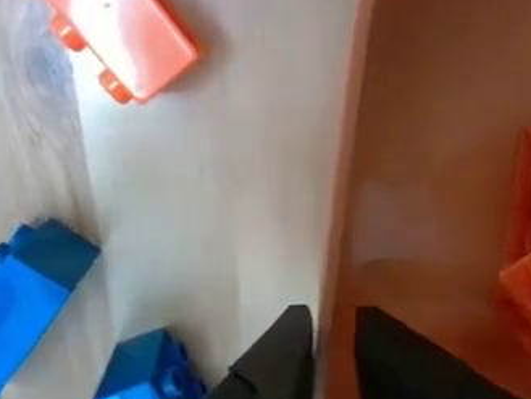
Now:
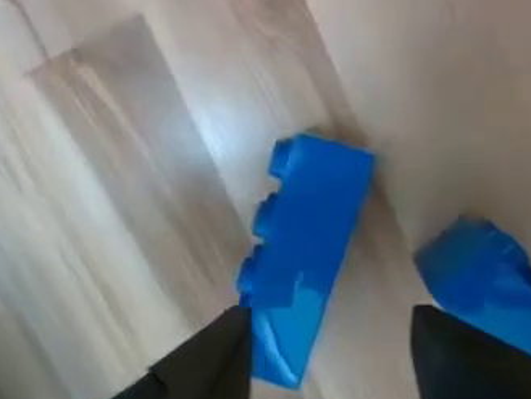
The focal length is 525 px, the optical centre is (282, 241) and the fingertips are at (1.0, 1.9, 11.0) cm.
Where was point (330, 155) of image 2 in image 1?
[40, 268]
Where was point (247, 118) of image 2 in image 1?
out of view
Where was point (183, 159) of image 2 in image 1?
out of view
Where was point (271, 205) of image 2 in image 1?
out of view
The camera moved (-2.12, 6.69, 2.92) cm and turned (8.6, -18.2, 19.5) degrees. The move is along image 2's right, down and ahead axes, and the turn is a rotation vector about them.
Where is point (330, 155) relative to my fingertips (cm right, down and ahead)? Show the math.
Same point in image 1: (40, 268)
Lens distortion: small
With the camera's turn undone = (40, 268) rotated by (-8.6, 18.2, -19.5) degrees = (249, 390)
Shift in y = 390 - 155 = 235 px
Pixels from centre = 390 - 241 = 149 px
Depth = (focal length * move down - pixels from centre * move ahead) / shift = (525 * 6.69 - 149 * 2.92) / 235 = (3512.25 - 435.08) / 235 = 3077.17 / 235 = 13.1 cm
Right of the camera = (x - centre x) * depth / focal length = (330 - 282) * 13.1 / 525 = 1.2 cm
Down from the camera = (y - centre y) * depth / focal length = (155 - 241) * 13.1 / 525 = -2.1 cm
Offset = (right, down, depth) - fingertips = (1.2, -2.1, 13.1) - (1.0, 1.9, 11.0) = (0.2, -4.0, 2.1) cm
Would closing now pinch that exact spot? no
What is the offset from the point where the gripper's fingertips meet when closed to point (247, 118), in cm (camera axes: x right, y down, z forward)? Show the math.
Same point in image 1: out of view, so can't triangulate
Estimated depth ~ 15.4 cm
Right of the camera = (x - centre x) * depth / focal length = (247 - 282) * 15.4 / 525 = -1.0 cm
Down from the camera = (y - centre y) * depth / focal length = (118 - 241) * 15.4 / 525 = -3.6 cm
Offset = (right, down, depth) - fingertips = (-1.0, -3.6, 15.4) - (1.0, 1.9, 11.0) = (-2.0, -5.5, 4.4) cm
Would closing now pinch that exact spot? no
